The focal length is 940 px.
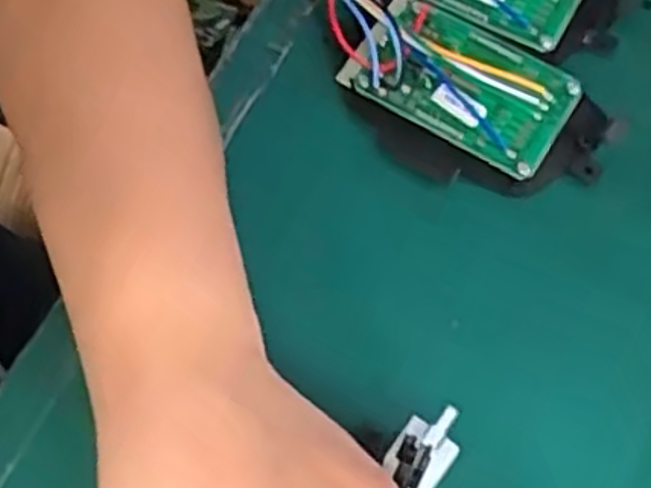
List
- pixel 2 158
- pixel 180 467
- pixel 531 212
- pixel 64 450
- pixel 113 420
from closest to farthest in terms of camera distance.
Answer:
pixel 180 467, pixel 113 420, pixel 64 450, pixel 531 212, pixel 2 158

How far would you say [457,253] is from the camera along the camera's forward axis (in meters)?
0.357

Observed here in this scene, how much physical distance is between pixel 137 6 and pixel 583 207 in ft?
0.580

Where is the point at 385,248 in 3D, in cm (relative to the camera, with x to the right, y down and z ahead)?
(2.3, 0.2, 36.7)

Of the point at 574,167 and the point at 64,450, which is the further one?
the point at 574,167

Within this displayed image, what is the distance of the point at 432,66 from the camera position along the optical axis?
36.3 cm

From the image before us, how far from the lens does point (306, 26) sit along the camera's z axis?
38.7cm

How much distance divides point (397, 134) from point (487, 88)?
3.8 centimetres

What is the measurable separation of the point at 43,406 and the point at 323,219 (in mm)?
132

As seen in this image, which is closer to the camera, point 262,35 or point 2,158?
point 262,35

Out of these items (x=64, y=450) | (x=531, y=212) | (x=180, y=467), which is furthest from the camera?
(x=531, y=212)

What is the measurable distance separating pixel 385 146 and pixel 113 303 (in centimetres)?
13.9

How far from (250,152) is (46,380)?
131mm

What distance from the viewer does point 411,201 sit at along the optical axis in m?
0.364

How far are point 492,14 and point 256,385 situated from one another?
0.196 meters

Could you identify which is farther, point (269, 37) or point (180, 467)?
point (269, 37)

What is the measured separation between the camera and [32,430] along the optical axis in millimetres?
298

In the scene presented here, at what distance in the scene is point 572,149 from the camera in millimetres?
361

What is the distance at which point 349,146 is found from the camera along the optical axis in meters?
0.371

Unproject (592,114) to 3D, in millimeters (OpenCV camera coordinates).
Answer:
(102, -50, 364)

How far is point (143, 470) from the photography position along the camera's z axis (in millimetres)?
253

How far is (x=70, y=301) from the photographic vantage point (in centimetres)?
28.4

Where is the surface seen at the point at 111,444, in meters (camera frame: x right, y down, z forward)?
(-0.061, 0.057, 0.265)
